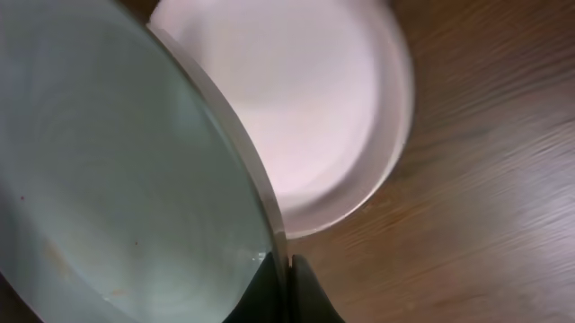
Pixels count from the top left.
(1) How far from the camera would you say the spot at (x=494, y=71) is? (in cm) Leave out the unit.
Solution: 17.6
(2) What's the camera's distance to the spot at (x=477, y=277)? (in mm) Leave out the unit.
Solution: 208
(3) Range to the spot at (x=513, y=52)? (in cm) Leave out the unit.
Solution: 17.1
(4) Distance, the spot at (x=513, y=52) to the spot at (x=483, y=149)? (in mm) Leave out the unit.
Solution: 60
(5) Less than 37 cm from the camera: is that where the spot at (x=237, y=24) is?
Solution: yes
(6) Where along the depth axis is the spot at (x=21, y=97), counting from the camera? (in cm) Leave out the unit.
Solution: 12.4
